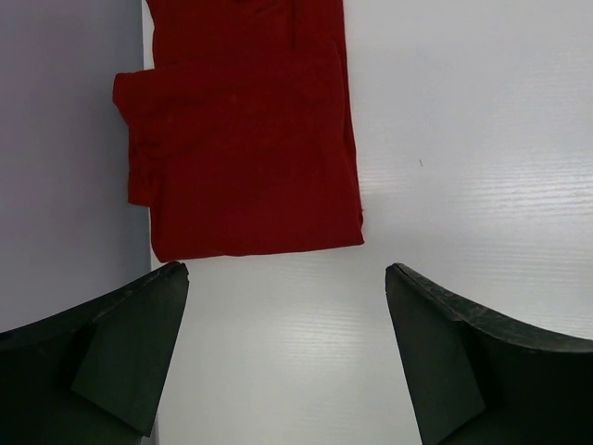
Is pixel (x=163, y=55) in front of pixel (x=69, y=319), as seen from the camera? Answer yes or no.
No.

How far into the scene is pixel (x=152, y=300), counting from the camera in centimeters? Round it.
12 cm.

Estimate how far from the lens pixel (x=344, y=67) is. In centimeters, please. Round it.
34 cm.

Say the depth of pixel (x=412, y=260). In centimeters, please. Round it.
34 cm.

